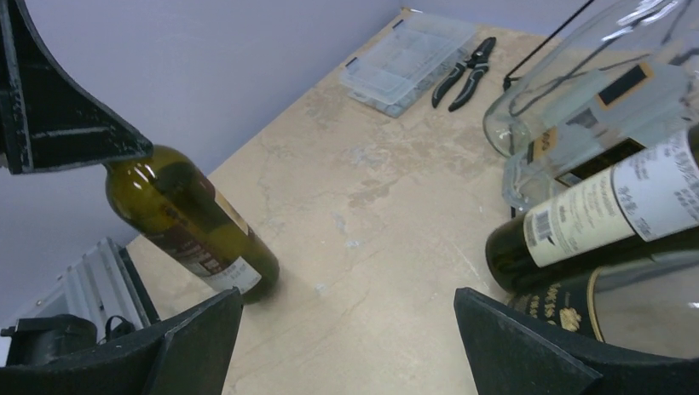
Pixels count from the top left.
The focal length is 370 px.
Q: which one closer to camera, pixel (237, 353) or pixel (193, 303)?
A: pixel (237, 353)
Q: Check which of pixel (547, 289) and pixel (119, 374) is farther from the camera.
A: pixel (547, 289)
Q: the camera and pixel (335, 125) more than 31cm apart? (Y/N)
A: Y
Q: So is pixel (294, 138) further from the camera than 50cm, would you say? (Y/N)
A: Y
